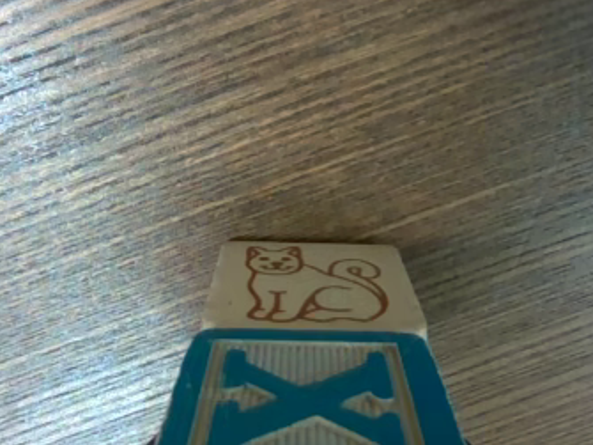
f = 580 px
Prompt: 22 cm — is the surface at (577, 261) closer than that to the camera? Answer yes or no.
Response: yes

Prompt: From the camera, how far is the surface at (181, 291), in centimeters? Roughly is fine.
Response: about 11 cm

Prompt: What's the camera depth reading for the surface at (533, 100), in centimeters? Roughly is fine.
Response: about 10 cm

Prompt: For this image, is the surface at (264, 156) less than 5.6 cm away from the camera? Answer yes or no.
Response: no

